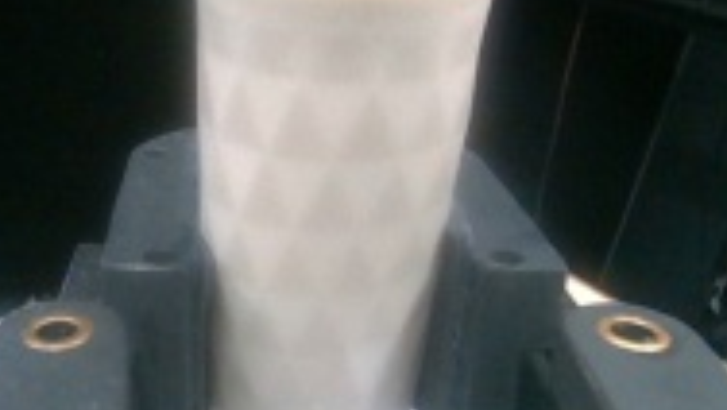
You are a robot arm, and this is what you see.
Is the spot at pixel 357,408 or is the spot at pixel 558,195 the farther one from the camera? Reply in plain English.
For the spot at pixel 357,408 versus the spot at pixel 558,195, the deeper object is the spot at pixel 558,195.
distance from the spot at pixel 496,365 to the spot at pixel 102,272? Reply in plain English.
A straight line from the spot at pixel 496,365 to the spot at pixel 102,272 would be 3.8 centimetres long.
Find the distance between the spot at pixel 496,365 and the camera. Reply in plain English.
In this image, the depth of the spot at pixel 496,365 is roughly 8.2 centimetres.
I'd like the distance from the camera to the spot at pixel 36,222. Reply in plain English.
The z-distance from the camera to the spot at pixel 36,222 is 121.8 centimetres.
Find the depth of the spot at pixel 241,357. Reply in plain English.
Along the camera's viewing axis, the spot at pixel 241,357 is 8.5 centimetres out.
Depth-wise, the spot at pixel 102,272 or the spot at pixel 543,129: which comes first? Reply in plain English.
Of the spot at pixel 102,272 and the spot at pixel 543,129, the shallower in depth is the spot at pixel 102,272.
